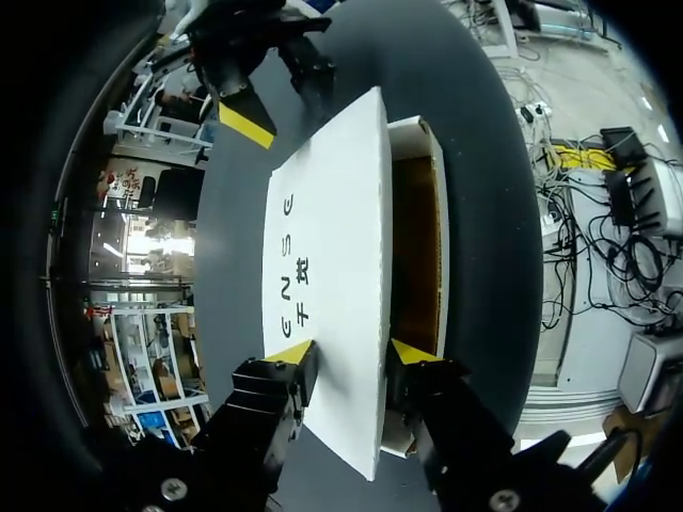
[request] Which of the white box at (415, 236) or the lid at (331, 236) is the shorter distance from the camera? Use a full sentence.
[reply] Of the white box at (415, 236) and the lid at (331, 236), the camera is closer to the lid.
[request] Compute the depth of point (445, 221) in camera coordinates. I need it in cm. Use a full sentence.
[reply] In camera coordinates, point (445, 221) has a depth of 12.5 cm.
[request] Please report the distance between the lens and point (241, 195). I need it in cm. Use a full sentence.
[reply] Seen from the camera, point (241, 195) lies at a depth of 33.1 cm.
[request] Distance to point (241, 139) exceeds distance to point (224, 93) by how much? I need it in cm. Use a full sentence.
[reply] Point (241, 139) is more remote from the camera than point (224, 93) by 29.1 cm.
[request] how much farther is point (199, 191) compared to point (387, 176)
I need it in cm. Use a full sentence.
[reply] Point (199, 191) is more remote from the camera than point (387, 176) by 140.5 cm.
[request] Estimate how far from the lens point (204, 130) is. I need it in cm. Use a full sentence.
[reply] Relative to the camera, point (204, 130) sits at a depth of 199.6 cm.
